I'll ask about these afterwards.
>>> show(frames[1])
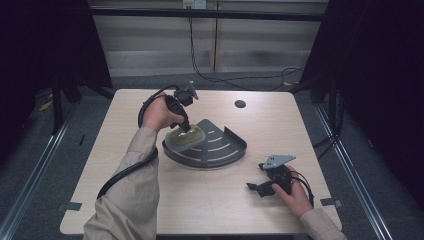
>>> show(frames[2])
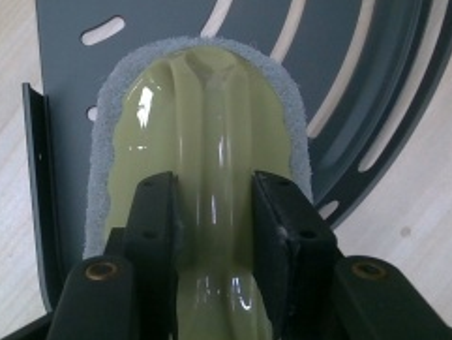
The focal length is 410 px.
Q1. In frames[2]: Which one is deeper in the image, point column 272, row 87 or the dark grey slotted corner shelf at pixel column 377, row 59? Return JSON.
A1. {"answer": "dark grey slotted corner shelf at pixel column 377, row 59"}

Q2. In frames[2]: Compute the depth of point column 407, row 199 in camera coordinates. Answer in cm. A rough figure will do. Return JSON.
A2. {"answer_cm": 26}

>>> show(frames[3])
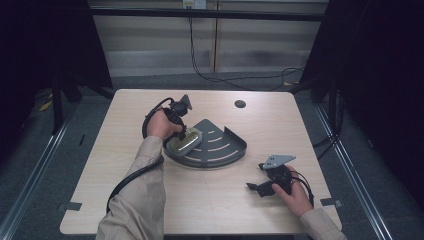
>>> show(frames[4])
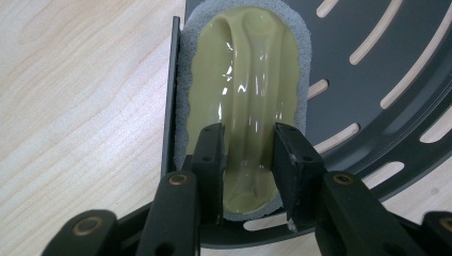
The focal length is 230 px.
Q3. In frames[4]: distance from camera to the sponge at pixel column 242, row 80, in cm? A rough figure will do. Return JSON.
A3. {"answer_cm": 10}

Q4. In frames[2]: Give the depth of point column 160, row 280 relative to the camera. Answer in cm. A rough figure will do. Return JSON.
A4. {"answer_cm": 7}

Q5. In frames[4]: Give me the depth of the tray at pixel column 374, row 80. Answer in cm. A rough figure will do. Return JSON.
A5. {"answer_cm": 17}

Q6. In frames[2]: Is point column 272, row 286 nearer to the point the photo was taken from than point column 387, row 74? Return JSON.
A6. {"answer": true}

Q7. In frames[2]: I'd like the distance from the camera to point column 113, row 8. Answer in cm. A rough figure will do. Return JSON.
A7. {"answer_cm": 22}

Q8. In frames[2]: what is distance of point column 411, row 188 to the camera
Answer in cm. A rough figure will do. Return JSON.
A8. {"answer_cm": 26}

